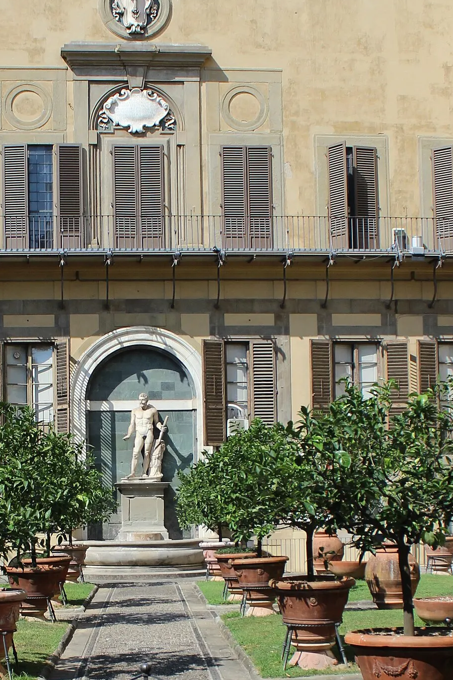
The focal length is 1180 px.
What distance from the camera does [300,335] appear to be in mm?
28055

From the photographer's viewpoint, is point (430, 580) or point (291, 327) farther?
point (291, 327)

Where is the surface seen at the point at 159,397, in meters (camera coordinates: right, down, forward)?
(-1.58, 1.36, 28.00)

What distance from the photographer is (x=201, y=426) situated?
27.5 metres

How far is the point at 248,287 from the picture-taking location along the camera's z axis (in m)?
28.1

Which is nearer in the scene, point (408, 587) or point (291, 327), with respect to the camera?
point (408, 587)

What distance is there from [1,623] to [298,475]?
10.7ft

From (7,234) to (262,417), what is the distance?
7.25 metres

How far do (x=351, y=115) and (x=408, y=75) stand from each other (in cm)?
169

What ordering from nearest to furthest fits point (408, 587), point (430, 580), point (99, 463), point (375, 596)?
point (408, 587)
point (375, 596)
point (430, 580)
point (99, 463)

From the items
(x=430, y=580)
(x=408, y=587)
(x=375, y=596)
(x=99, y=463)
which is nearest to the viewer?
(x=408, y=587)

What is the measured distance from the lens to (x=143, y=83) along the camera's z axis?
94.2 feet

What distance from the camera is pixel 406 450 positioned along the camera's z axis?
8.25m

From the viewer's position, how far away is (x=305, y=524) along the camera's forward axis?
12242 millimetres

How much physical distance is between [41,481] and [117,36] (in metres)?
16.2

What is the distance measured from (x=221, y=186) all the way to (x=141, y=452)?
656 cm

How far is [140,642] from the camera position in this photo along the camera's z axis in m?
13.4

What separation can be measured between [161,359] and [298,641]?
56.7 feet

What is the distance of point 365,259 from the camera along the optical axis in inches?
1097

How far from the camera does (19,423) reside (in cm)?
1838

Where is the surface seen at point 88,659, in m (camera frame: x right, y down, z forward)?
(-1.43, 3.32, 12.00)

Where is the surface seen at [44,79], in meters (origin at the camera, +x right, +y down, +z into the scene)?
(-4.28, -6.03, 28.33)

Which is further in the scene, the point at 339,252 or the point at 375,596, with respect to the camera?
the point at 339,252
